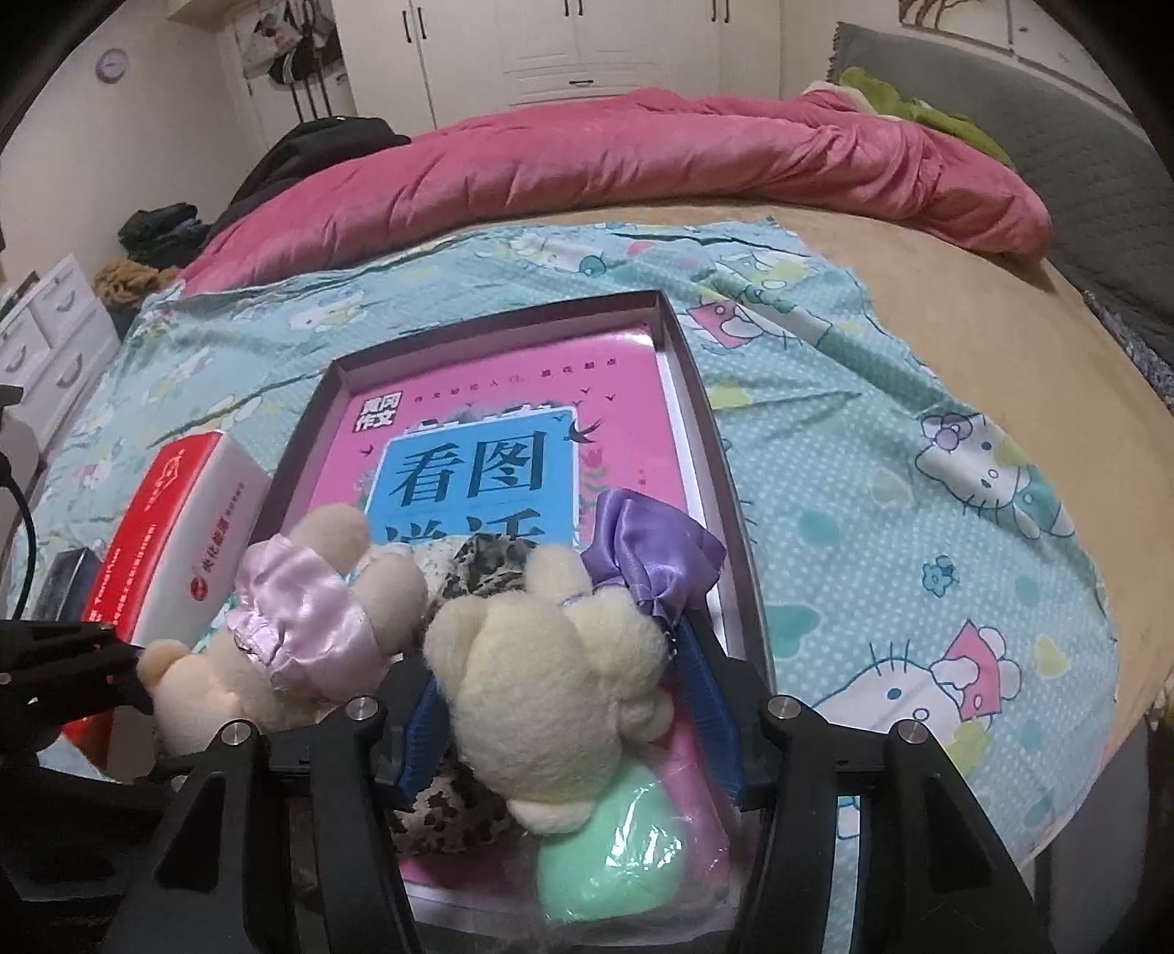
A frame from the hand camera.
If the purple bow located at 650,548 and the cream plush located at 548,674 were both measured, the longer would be the cream plush.
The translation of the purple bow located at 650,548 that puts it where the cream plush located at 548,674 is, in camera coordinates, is 0.026 m left, 0.024 m down and 0.029 m back.
